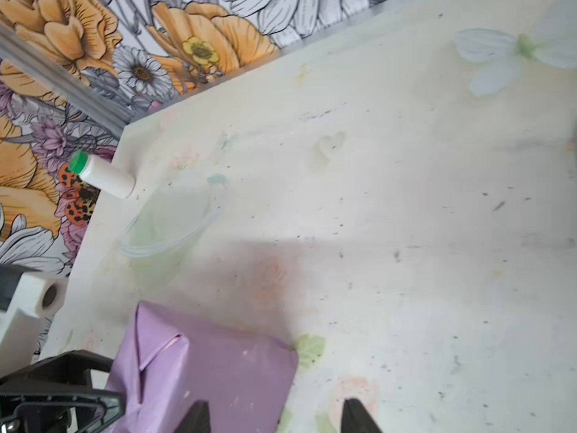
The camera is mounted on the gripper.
Left or right of the claw is the paper near (206, 378)? -> The paper near (206, 378) lies to the gripper's left.
I'd like the distance from the camera to the paper near (206, 378). -> Seen from the camera, the paper near (206, 378) lies at a depth of 222mm.
